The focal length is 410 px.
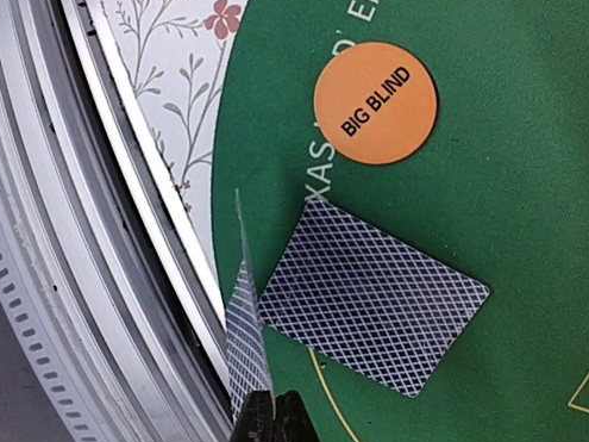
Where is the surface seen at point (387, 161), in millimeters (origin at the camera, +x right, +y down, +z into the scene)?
(36, -23, 155)

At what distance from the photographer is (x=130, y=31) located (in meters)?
0.17

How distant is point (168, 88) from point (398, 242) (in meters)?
0.12

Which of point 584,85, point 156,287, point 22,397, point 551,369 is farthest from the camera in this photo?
point 22,397

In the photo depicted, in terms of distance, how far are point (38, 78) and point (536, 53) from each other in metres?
0.25

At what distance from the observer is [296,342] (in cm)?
18.1

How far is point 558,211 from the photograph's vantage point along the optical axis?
0.14 metres

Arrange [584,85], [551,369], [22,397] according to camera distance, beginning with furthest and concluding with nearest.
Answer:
[22,397] → [551,369] → [584,85]

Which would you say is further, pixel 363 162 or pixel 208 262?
pixel 208 262

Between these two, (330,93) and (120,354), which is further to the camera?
(120,354)

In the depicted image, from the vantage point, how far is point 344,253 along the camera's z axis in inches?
6.57

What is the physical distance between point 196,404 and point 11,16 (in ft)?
0.87

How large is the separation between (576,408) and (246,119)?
0.21 m

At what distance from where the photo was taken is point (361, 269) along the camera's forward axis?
16.7cm

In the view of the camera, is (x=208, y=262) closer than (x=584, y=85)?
No

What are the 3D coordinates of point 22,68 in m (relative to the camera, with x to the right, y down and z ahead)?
(-0.165, -0.091, 0.195)

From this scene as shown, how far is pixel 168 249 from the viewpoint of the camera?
0.21 meters

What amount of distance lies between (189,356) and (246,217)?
94 millimetres

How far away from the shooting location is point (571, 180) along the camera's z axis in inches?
5.54

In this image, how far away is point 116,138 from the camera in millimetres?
208

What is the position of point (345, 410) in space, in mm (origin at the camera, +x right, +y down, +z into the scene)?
(26, 92, 183)

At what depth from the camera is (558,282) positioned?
0.15 meters

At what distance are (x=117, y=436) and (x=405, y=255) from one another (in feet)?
0.71
